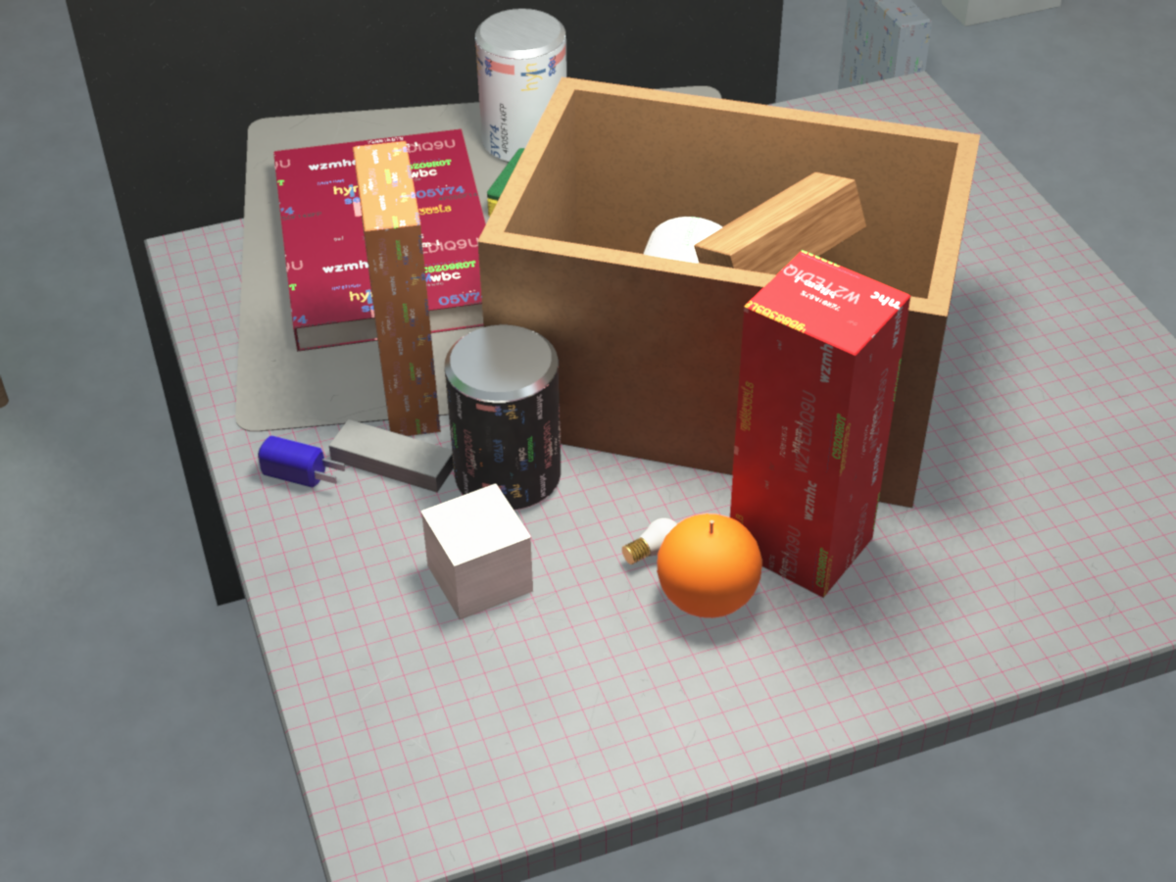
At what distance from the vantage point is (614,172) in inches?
49.68

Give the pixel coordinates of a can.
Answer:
(505, 414)

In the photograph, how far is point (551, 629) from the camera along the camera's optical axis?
1.08 metres

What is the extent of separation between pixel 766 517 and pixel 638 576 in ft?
0.31

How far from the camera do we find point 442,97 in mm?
1766

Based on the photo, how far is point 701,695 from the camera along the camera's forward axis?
3.431ft

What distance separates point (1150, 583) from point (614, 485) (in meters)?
0.36

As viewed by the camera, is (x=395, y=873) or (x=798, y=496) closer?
(x=395, y=873)

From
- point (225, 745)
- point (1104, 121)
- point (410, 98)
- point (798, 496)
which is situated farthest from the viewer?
point (1104, 121)

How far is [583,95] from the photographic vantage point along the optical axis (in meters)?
1.22

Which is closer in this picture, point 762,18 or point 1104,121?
point 762,18

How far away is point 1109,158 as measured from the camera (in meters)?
2.83

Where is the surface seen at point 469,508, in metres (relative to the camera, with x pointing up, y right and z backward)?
(-0.043, -0.076, -1.089)

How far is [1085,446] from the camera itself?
119.8 cm

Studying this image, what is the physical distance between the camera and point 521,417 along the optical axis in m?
1.10

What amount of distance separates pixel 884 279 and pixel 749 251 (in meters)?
0.18

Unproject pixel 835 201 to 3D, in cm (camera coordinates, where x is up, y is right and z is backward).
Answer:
(16.2, 16.8, -115.4)

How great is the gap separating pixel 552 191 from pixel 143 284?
732 millimetres
